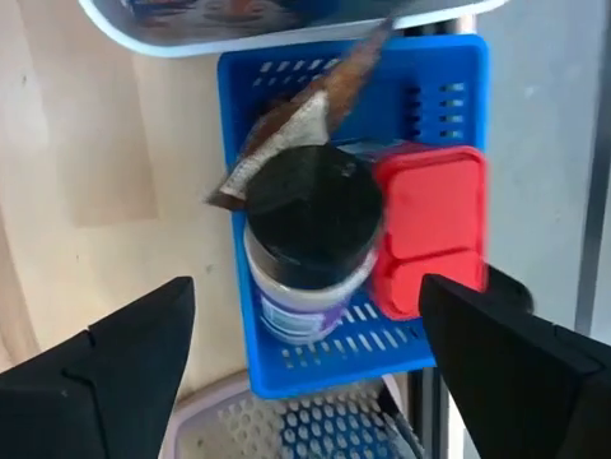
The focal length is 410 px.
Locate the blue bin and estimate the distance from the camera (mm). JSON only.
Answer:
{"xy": [392, 112], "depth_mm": 227}

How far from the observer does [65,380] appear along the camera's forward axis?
5.6 cm

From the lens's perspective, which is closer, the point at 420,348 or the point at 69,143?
the point at 69,143

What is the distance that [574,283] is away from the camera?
1468mm

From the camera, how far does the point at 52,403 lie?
0.158 feet

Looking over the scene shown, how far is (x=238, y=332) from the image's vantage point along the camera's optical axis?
0.791 ft

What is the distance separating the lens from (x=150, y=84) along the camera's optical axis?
0.19 meters

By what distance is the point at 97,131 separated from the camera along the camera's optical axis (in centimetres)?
19.3

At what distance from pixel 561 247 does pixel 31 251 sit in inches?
61.50

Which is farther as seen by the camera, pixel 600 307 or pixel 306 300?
pixel 600 307

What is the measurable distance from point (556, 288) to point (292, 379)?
5.013 ft

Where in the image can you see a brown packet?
(293, 107)

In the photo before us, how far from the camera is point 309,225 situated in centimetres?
12.1

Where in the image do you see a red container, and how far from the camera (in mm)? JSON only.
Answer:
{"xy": [429, 230], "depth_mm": 161}

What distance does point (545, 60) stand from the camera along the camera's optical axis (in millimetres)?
1215

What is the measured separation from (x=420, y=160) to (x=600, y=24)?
146.0 cm

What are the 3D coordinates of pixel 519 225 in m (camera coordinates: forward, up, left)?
(1.341, 0.014, -0.672)

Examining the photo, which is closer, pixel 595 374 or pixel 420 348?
pixel 595 374

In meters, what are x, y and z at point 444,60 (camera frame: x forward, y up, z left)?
(0.188, 0.076, -0.062)

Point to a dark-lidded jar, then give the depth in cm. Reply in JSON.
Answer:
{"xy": [312, 217], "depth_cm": 12.2}
